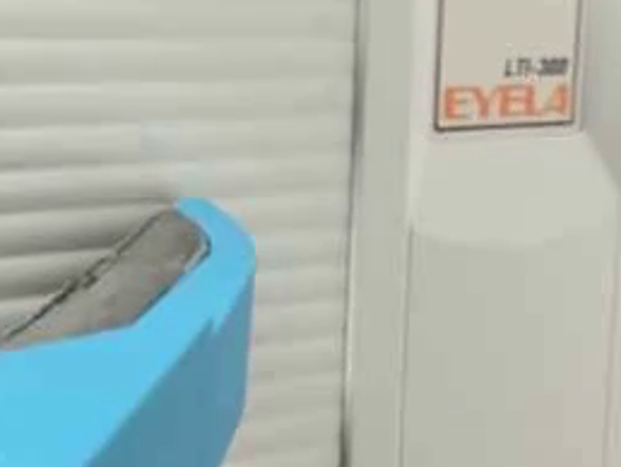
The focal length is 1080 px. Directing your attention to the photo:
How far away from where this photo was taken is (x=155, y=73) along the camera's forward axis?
0.227 m

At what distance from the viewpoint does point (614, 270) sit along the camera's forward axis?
319 millimetres

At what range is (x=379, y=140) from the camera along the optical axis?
0.262 m

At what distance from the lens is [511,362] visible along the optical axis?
30.2 centimetres

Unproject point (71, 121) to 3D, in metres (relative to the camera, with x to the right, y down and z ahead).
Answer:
(-0.049, -0.023, 0.219)

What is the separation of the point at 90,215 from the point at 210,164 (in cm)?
3.0

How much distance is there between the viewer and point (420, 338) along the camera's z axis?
0.929ft

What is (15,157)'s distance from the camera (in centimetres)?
21.4

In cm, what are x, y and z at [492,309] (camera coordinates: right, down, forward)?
(4.7, 1.9, 29.5)

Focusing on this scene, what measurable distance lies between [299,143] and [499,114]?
0.065 m

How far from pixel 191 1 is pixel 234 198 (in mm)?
46

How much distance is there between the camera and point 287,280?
0.844 feet

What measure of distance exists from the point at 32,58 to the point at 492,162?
0.426ft

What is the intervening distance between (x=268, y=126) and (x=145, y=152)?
0.101 feet

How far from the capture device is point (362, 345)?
27.2 centimetres

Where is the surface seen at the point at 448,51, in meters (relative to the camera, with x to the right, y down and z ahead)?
(0.035, -0.046, 0.276)

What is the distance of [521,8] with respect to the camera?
0.940 ft

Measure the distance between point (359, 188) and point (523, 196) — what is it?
0.056m
